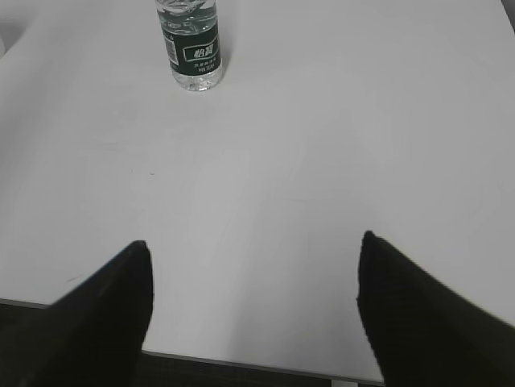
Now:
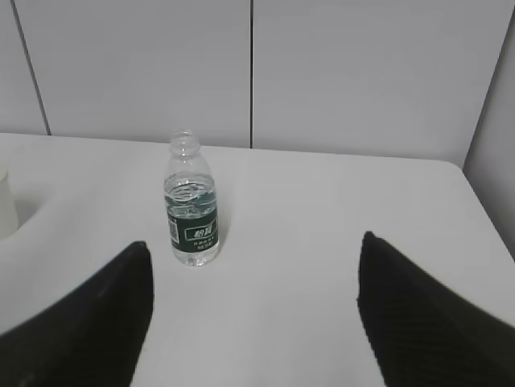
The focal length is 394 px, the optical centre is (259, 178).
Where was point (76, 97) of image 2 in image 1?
out of view
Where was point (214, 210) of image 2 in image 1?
[214, 26]
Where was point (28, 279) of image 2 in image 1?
[26, 103]
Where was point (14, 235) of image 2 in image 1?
[4, 59]
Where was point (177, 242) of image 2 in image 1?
[176, 63]
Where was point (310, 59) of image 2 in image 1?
out of view
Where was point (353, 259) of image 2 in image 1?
[366, 84]
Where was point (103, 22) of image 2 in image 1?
out of view
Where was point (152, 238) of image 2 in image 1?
[150, 62]
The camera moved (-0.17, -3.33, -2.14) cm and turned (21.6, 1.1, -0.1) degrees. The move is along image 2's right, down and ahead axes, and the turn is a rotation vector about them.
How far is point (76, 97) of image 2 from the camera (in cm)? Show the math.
In image 1: out of view, so can't triangulate
Estimated depth ≈ 75.0 cm
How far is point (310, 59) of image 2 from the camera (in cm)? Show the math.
In image 1: out of view, so can't triangulate
Estimated depth ≈ 66.2 cm
